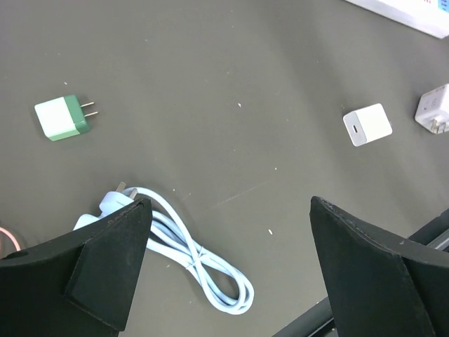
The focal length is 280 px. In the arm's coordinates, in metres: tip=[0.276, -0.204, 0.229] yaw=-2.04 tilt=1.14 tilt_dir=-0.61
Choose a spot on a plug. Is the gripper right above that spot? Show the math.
Plug: pixel (61, 117)
Going straight down, the gripper lands at: (183, 224)
Offset right in the picture ≈ -0.146 m
Offset up in the picture ≈ 0.113 m
Picture right, in the arm's axes = (cos(yaw), sin(yaw)) = (cos(-2.04), sin(-2.04)) = (-0.452, -0.892)
Picture up, in the arm's axes = (-sin(yaw), cos(yaw)) = (0.892, -0.452)
Move = offset right × picture right + offset up × picture up = -0.146 × (-0.452, -0.892) + 0.113 × (0.892, -0.452) = (0.167, 0.079) m
New position = tip + move = (0.276, -0.204) + (0.167, 0.079) = (0.443, -0.125) m
Length of the move = √(0.167² + 0.079²) = 0.185 m
Lined up (within 0.02 m)? 0.185 ≥ 0.02, so no
